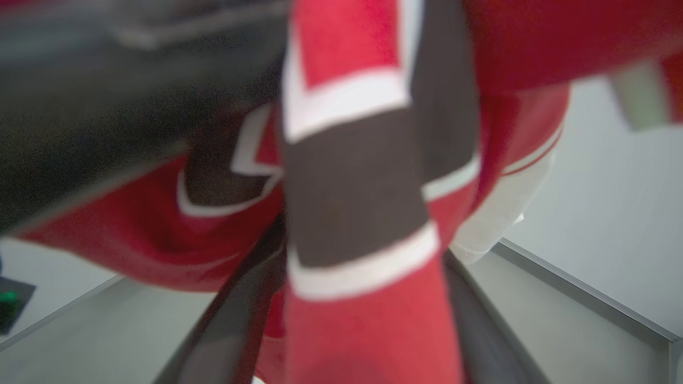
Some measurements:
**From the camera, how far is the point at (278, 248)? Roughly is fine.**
Roughly 0.08 metres.

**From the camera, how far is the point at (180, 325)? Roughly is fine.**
Roughly 0.57 metres.

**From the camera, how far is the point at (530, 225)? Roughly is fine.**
Roughly 0.59 metres.

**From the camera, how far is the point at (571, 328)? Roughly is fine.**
Roughly 0.55 metres.

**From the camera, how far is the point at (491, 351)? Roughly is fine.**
Roughly 0.05 metres.

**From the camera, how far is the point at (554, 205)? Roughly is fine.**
Roughly 0.53 metres.

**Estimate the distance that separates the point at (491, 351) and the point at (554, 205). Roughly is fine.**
Roughly 0.63 metres.

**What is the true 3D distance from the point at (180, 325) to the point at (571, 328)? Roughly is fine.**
Roughly 0.87 metres.

